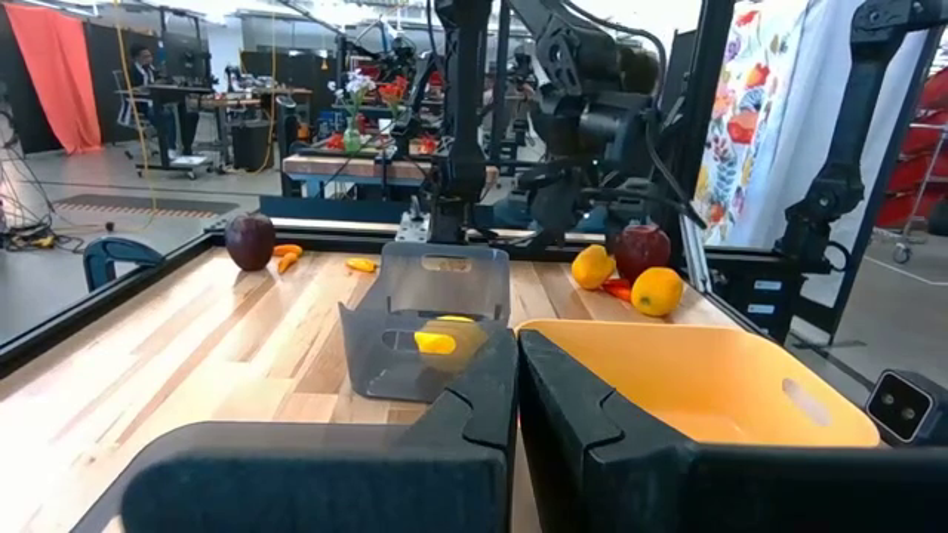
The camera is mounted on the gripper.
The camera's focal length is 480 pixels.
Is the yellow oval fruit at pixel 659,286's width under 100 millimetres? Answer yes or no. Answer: Yes.
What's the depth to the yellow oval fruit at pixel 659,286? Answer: 593 millimetres.
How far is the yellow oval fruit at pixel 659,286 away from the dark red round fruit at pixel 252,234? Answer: 532 millimetres.
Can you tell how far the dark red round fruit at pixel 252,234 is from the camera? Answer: 639 millimetres.
